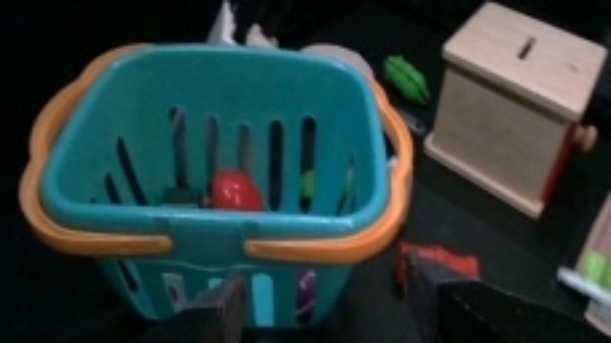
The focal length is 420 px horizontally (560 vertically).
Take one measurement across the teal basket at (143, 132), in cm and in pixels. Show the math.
Real span ≈ 25.6 cm
Edges: (28, 171), (405, 198)
Apparent span = √((405 - 28)² + (198 - 171)²) = 378 px
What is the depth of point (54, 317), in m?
0.36
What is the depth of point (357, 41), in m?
0.71
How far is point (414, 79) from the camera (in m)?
0.59
